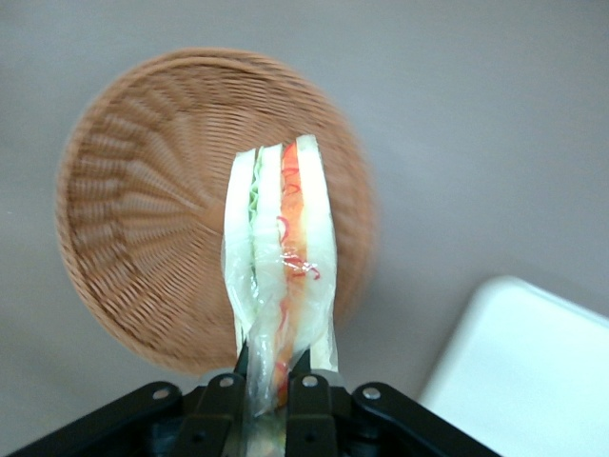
how far away is the spot at pixel (500,46) from the camera in this shot
=> Approximately 0.334 metres
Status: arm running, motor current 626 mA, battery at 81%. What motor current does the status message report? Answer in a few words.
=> 626 mA
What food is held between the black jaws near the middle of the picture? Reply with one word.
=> Sandwich
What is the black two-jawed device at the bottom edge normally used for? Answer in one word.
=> Gripping
Camera distance of the sandwich at (282,228)?
=> Approximately 0.164 metres
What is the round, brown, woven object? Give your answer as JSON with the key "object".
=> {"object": "basket"}
what depth is the basket at (143,210) at
=> Approximately 0.374 metres
